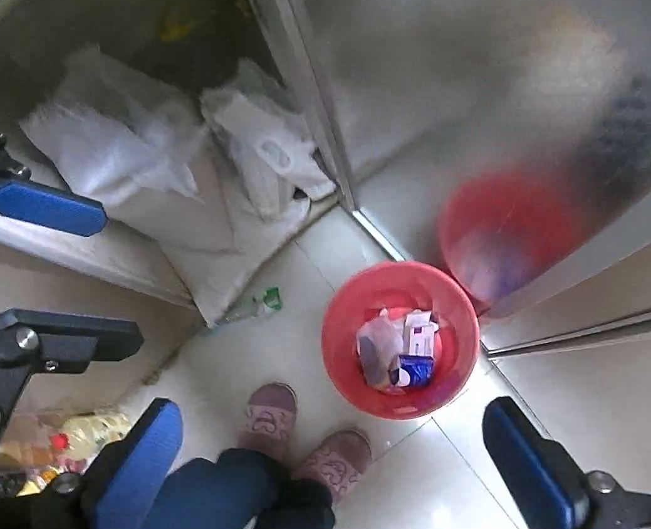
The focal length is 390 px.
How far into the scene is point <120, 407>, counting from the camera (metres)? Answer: Approx. 0.783m.
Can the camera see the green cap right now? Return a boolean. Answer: True
